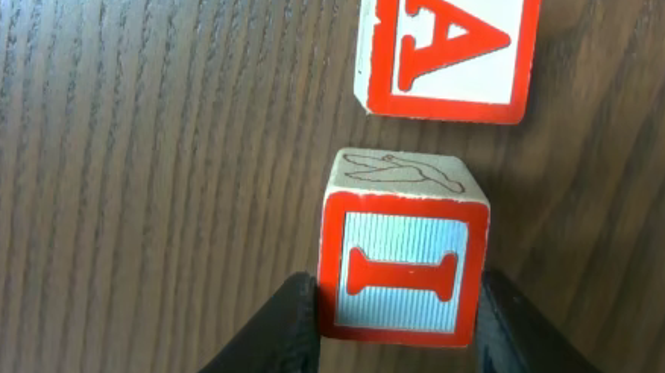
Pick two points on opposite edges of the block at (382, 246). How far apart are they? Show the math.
Real size: about 2.9 cm
Edge pixels: (321, 241), (483, 255)
Size in pixels = sqrt((483 - 321)^2 + (255 - 241)^2) = 163 px
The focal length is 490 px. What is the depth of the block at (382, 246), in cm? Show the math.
Distance from the camera = focal length * real size / size in pixels = 490 * 2.9 / 163 = 8.7 cm
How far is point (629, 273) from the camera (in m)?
0.136
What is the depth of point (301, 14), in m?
0.113
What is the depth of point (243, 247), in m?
0.120
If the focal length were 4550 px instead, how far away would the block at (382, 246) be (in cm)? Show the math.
Distance from the camera = focal length * real size / size in pixels = 4550 * 2.9 / 163 = 81.0 cm
